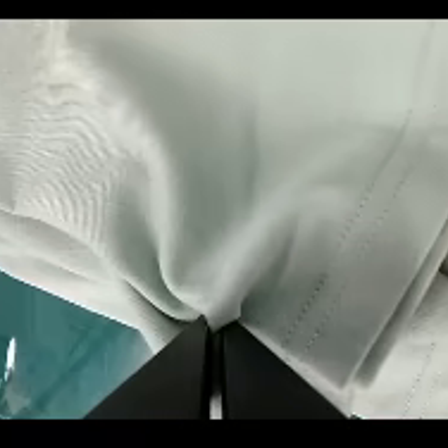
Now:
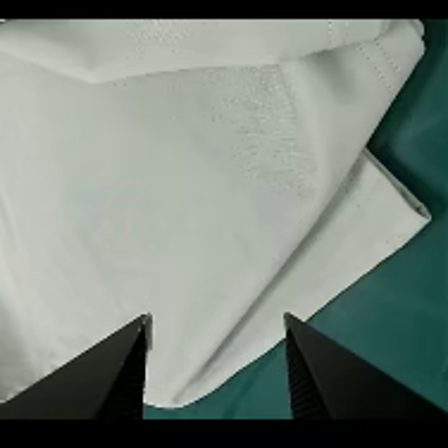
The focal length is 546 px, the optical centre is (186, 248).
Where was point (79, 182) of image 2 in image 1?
[85, 102]
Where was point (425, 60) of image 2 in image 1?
out of view
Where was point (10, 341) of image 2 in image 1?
out of view
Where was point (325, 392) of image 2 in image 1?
on the gripper
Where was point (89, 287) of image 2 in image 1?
[67, 239]
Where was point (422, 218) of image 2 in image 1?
out of view
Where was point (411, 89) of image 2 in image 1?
out of view
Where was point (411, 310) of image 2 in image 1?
out of view
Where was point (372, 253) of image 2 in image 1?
out of view
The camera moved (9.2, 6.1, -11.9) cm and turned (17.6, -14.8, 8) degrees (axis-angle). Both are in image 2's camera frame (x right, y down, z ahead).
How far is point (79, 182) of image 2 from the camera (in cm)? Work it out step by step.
In image 1: (85, 102)
Lens distortion: small
Corrected for the turn = (85, 102) rotated by (-17.6, 14.8, -8) degrees = (222, 279)
Parallax in x = 222 − 79 = 143 px
Pixels from centre = 222 − 186 = 36 px
Depth = (focal length × move right − pixels from centre × move ahead) ÷ parallax = (546 × 9.2 − 36 × (-11.9)) ÷ 143 = (5023.2 − (-428.4)) ÷ 143 = 5451.6 ÷ 143 = 38.1 cm
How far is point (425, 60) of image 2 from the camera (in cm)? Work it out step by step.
In image 1: out of view, so can't triangulate
Estimated depth ≈ 24.1 cm
